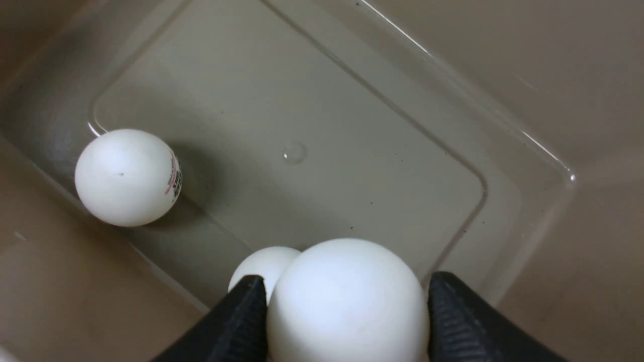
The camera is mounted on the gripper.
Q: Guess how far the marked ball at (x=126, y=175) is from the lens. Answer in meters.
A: 0.177 m from the camera.
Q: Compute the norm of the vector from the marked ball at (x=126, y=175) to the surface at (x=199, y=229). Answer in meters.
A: Roughly 0.043 m in a straight line.
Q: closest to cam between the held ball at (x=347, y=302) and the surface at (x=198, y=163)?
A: The held ball at (x=347, y=302) sits closer.
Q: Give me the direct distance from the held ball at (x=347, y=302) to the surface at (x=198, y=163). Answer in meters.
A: Estimated: 0.136 m.
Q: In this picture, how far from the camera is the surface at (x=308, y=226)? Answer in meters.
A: I'd estimate 0.214 m.
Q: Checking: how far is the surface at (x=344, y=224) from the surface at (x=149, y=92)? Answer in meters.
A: It's about 0.110 m.
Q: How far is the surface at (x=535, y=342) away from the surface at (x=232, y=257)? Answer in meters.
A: Estimated: 0.150 m.
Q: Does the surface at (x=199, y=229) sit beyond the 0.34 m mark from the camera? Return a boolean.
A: false
